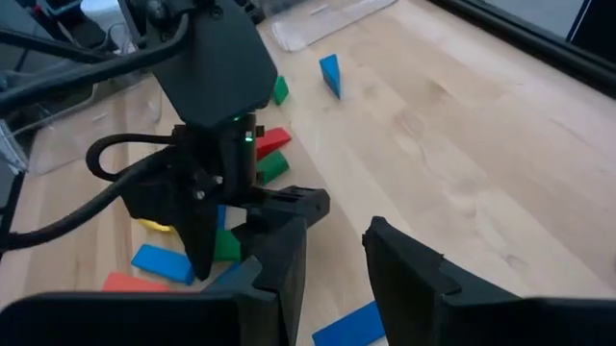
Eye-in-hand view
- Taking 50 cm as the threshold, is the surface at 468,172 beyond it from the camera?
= No.
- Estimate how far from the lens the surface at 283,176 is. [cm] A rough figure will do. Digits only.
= 37
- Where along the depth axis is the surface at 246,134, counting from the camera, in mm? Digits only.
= 244
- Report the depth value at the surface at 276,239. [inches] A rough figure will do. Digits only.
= 3
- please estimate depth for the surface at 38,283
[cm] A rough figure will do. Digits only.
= 37
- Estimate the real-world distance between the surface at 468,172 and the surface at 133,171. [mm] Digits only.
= 292
